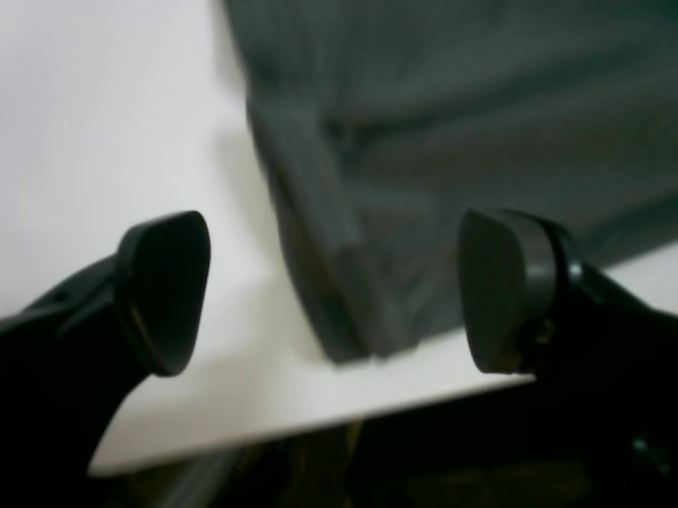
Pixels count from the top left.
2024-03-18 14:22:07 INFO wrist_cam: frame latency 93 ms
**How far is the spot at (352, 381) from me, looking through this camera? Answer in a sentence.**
Its depth is about 19.7 centimetres.

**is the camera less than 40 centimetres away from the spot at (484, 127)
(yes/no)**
yes

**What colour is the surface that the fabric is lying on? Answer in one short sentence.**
The surface is white.

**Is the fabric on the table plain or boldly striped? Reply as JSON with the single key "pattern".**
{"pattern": "plain"}

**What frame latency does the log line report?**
93 ms

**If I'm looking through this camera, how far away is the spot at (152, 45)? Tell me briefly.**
Close to 19.0 centimetres.

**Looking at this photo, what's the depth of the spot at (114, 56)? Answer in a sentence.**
The spot at (114, 56) sits about 19.8 centimetres away.

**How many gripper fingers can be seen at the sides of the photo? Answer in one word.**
Two

